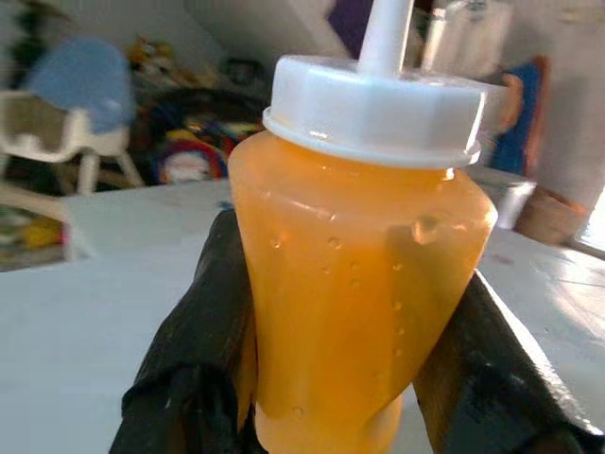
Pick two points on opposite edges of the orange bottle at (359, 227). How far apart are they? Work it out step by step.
Physical size: about 4.1 cm
Edge pixels: (242, 237), (495, 217)
Size in the image = sqrt((495 - 242)^2 + (237 - 217)^2) = 254 px
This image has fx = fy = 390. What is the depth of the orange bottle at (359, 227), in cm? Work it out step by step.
Depth = focal length * physical size / size in the image = 390 * 4.1 / 254 = 6.3 cm
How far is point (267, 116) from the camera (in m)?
0.065
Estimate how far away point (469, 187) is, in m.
0.063
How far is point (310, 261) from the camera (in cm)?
5.7
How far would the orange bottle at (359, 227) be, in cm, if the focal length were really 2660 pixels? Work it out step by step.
Depth = focal length * physical size / size in the image = 2660 * 4.1 / 254 = 42.9 cm
